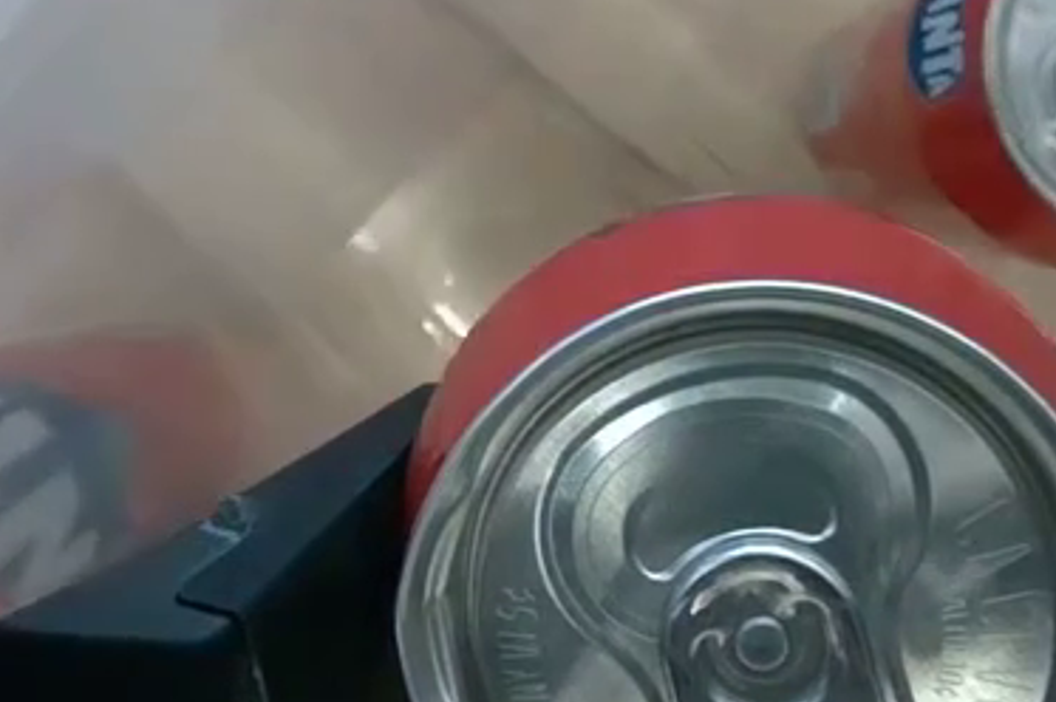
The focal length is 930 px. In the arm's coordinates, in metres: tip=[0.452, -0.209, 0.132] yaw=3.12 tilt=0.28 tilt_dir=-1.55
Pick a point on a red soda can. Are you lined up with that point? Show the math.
Red soda can: pixel (754, 536)
Spot straight below the gripper: (752, 436)
Error right in the picture ≈ -0.003 m
Error up in the picture ≈ 0.000 m
Picture right, in the arm's axes = (cos(yaw), sin(yaw)) = (cos(3.12), sin(3.12)) = (-1.000, 0.022)
Picture up, in the arm's axes = (-sin(yaw), cos(yaw)) = (-0.022, -1.000)
Move = error right × picture right + error up × picture up = -0.003 × (-1.000, 0.022) + 0.000 × (-0.022, -1.000) = (0.003, 0.000) m
Goal = tip + move = (0.452, -0.209) + (0.003, 0.000) = (0.455, -0.209) m
Distance to move = √(0.003² + 0.000²) = 0.003 m
Lined up (within 0.02 m)? 0.003 < 0.02, so yes
